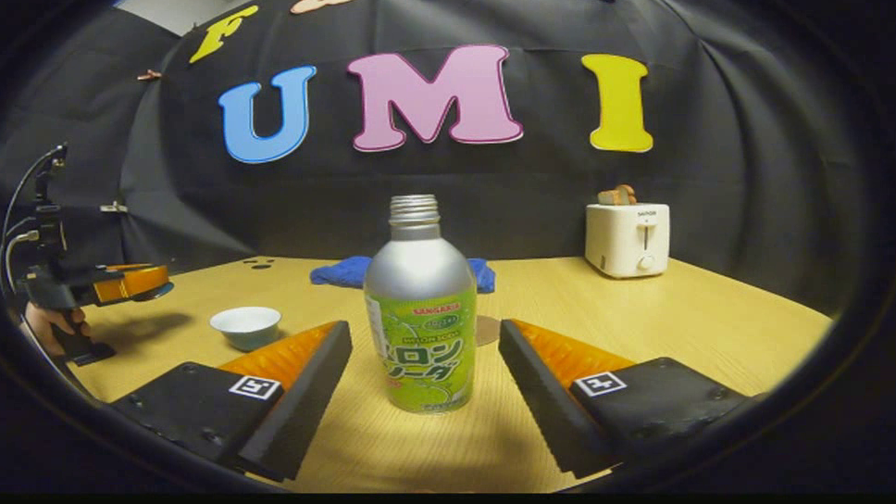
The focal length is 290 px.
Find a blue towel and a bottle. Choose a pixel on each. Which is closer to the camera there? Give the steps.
Blue towel: pixel (344, 273), depth ≈ 55.0 cm
Bottle: pixel (418, 281), depth ≈ 14.4 cm
Depths: 14.4 < 55.0
Answer: bottle
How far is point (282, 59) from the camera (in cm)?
58.6
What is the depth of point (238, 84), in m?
0.601
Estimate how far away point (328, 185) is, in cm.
66.2
